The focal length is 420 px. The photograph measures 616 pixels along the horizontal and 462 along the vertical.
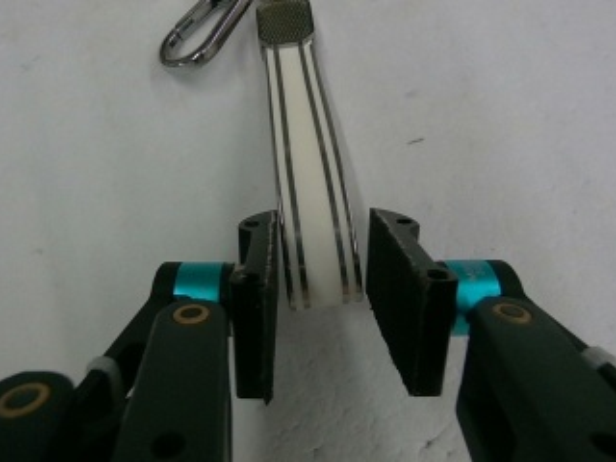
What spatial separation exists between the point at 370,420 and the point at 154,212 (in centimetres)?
8.1

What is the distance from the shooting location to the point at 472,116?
124 mm

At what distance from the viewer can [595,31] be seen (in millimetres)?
130

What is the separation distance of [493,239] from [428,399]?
0.150 ft

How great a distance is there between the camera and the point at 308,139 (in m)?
0.097

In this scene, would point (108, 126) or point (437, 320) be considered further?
point (108, 126)

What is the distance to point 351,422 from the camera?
10.7 cm

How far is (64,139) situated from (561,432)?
13.6 centimetres

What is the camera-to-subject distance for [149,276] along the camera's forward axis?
0.374 feet

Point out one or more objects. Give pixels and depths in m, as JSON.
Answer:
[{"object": "keychain strap", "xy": [310, 210], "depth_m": 0.090}]

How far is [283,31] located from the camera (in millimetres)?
109

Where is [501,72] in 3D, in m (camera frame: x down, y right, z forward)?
(-0.047, 0.057, 0.127)

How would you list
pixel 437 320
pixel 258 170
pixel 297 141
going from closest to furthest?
1. pixel 437 320
2. pixel 297 141
3. pixel 258 170

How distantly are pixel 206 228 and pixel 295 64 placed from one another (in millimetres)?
50

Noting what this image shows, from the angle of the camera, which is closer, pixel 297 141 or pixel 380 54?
pixel 297 141

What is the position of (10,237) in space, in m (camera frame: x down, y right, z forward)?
(0.002, -0.087, 0.116)

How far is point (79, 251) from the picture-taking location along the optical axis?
0.379 feet

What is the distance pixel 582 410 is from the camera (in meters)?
0.046
